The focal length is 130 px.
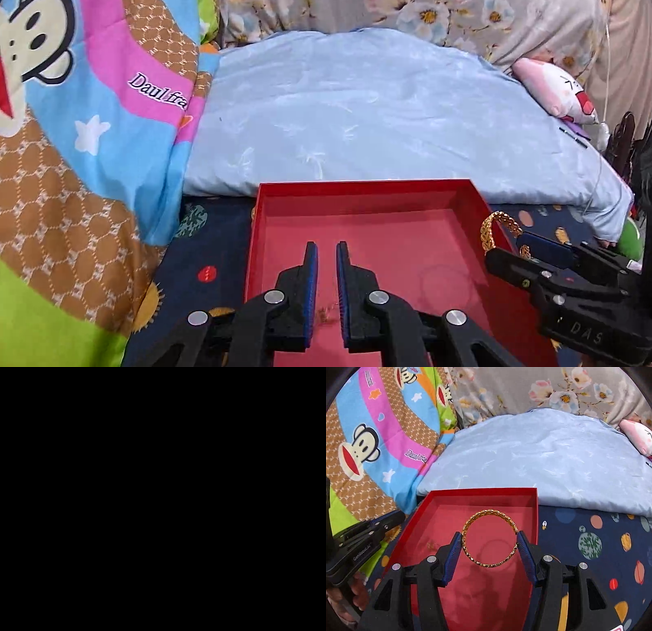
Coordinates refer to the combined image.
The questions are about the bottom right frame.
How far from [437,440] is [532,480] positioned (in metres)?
0.486

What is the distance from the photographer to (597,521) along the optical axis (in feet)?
0.579

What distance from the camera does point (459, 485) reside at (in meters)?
0.290

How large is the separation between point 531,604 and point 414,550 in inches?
9.65

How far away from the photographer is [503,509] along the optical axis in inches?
9.91

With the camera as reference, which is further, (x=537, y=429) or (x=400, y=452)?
(x=537, y=429)

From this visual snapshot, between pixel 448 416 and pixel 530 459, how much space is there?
0.681 m

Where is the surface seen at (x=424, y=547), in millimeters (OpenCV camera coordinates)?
(-137, 92, 228)

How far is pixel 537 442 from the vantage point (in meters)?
0.375

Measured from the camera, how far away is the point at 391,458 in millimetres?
358

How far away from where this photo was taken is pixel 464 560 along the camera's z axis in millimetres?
195

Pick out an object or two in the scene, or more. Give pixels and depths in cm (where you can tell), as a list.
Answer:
- gold chain bangle [490, 538]
- open red box [456, 495]: 26.7 cm
- dark blue planet-print sheet [591, 539]: 15.9 cm

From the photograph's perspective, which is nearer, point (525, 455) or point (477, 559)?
point (477, 559)

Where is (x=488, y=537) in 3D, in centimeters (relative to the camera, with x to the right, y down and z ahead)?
(-0.3, 6.0, 21.7)

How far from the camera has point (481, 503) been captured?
264 mm

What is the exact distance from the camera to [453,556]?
3.35 inches

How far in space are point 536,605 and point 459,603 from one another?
11.2 cm

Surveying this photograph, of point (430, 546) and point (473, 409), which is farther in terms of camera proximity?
point (473, 409)
